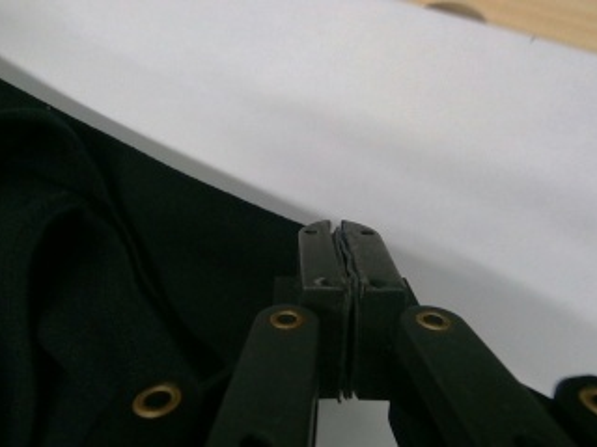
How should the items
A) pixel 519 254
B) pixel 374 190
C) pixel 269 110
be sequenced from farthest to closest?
pixel 269 110 > pixel 374 190 > pixel 519 254

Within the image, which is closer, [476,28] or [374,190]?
[374,190]

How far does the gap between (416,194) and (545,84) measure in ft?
0.309

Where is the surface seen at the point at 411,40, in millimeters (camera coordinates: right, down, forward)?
(65, -106, 234)

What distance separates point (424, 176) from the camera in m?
0.197

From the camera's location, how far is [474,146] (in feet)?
0.656

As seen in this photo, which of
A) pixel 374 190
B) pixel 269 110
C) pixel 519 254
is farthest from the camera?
pixel 269 110

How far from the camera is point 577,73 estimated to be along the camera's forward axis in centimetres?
21.0

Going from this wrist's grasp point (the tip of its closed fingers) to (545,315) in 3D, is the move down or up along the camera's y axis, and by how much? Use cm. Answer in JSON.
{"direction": "down", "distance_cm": 3.1}

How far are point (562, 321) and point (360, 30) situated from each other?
0.612 feet

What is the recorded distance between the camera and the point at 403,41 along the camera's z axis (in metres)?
0.234

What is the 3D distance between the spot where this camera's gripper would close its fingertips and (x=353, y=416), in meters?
0.083

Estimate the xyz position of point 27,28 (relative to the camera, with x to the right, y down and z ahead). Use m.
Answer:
(-0.191, -0.138, 0.281)

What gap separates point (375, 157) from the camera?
20.4 cm

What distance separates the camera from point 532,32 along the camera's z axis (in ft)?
0.827

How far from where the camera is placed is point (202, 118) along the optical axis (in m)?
0.228

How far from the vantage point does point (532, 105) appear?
0.206 meters

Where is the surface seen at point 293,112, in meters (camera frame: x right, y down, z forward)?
(-0.003, -0.061, 0.222)

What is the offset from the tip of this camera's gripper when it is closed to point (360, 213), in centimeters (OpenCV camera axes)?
(2.2, -1.1, 8.0)

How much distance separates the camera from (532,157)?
0.194 metres

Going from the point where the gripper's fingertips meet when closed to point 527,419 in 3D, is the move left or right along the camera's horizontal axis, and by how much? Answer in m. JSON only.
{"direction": "right", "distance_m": 0.020}

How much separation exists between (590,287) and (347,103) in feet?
0.463

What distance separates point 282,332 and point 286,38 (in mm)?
223

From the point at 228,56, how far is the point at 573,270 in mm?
213

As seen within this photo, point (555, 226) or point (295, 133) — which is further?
point (295, 133)

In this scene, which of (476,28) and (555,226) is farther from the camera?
(476,28)

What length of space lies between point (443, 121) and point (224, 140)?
11.5 centimetres
